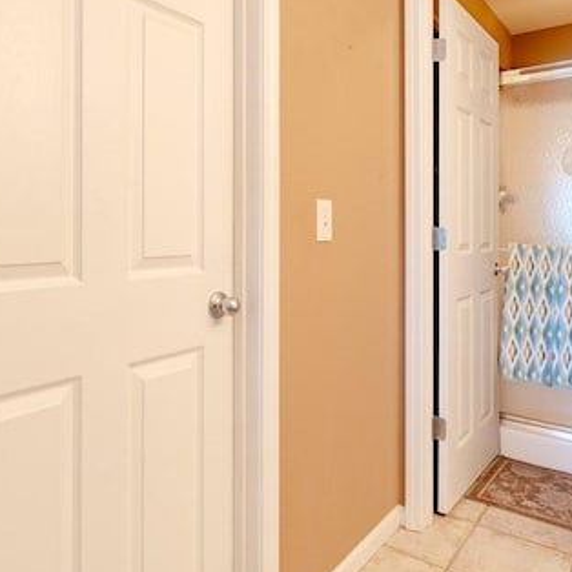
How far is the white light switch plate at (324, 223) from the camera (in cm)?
151.6
